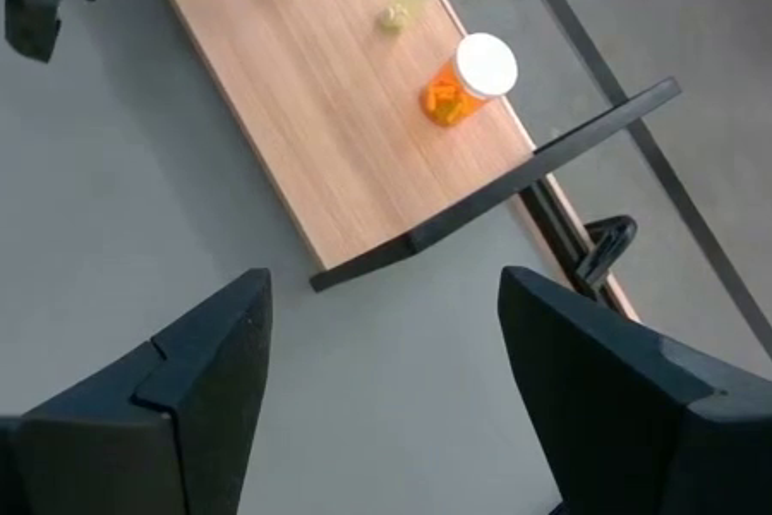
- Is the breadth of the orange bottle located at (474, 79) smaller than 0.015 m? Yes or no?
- No.
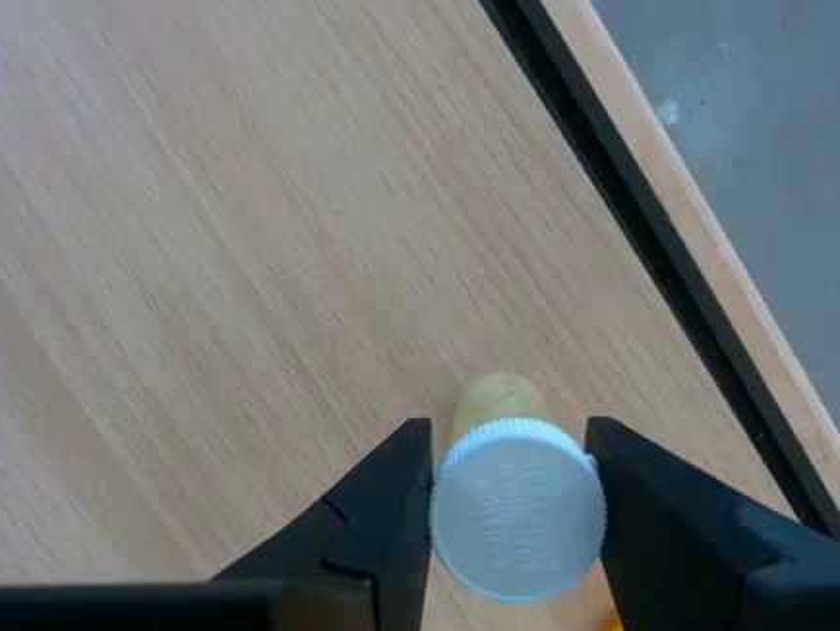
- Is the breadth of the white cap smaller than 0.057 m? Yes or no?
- Yes.
